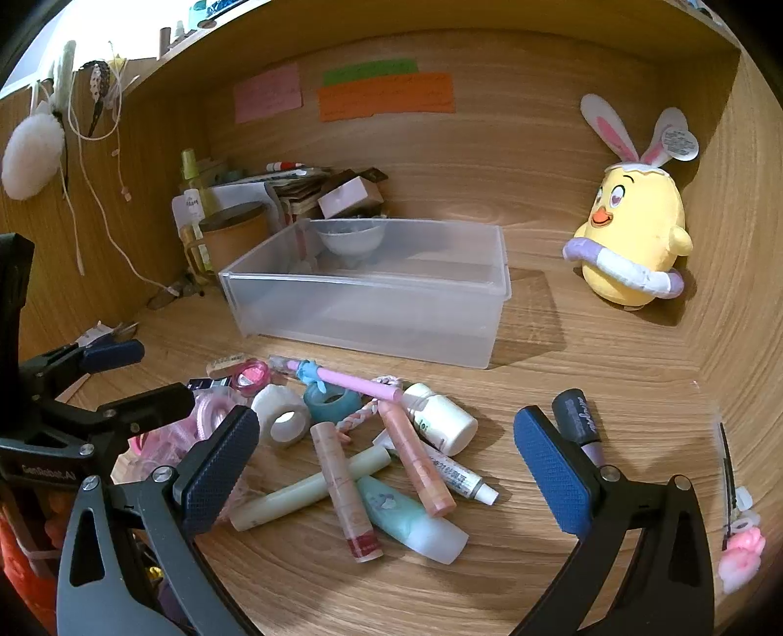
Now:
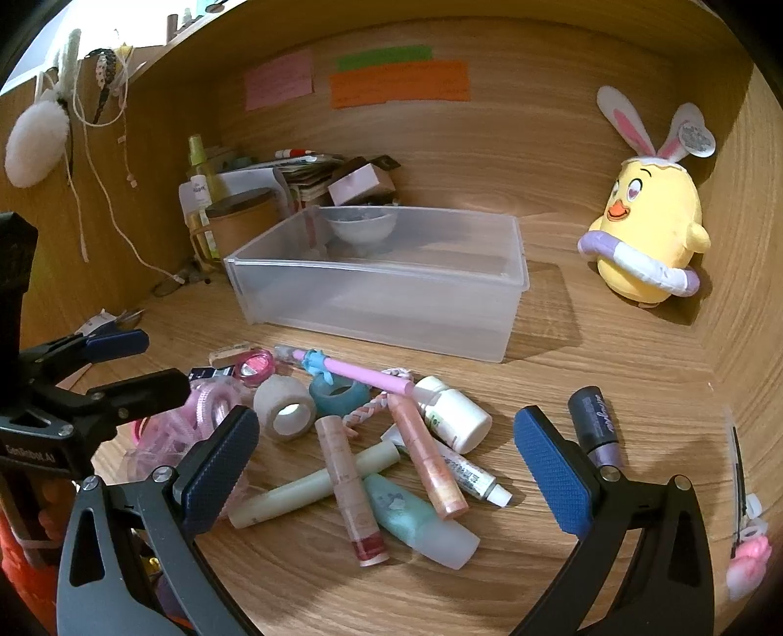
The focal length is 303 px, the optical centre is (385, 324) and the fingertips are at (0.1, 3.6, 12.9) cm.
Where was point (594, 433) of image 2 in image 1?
[577, 433]
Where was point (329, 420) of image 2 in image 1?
[323, 427]
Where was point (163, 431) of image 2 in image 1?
[165, 440]
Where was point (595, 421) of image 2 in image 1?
[578, 422]
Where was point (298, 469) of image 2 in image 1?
[294, 474]
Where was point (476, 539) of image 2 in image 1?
[465, 535]
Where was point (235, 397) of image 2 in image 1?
[233, 406]
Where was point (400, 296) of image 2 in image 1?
[386, 307]
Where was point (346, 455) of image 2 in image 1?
[339, 458]
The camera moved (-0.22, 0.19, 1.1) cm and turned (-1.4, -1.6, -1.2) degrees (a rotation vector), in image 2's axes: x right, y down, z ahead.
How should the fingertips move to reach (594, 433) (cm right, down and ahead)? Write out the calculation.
In image 1: (577, 433)
Lens distortion: too large to triangulate
Estimated depth ≈ 14.1 cm
Right of the camera ≈ 12.6 cm
Down from the camera ≈ 6.5 cm
Offset = (right, down, depth) - fingertips = (12.6, 6.5, 14.1) - (0.1, 3.6, 12.9) = (12.5, 2.9, 1.2) cm
If I closed now, would that point be between the fingertips? no
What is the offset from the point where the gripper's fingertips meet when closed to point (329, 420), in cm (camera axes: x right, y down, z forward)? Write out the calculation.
In image 1: (323, 427)
Lens distortion: small
With the camera's turn undone = (323, 427) rotated by (1.4, 1.6, 1.2) degrees = (330, 417)
Disparity in y = 417 - 420 = -3 px, too small to triangulate
Estimated depth ≈ 15.8 cm
Right of the camera ≈ -3.1 cm
Down from the camera ≈ 5.3 cm
Offset = (right, down, depth) - fingertips = (-3.1, 5.3, 15.8) - (0.1, 3.6, 12.9) = (-3.2, 1.7, 2.9) cm
If I closed now, would that point be between the fingertips? no
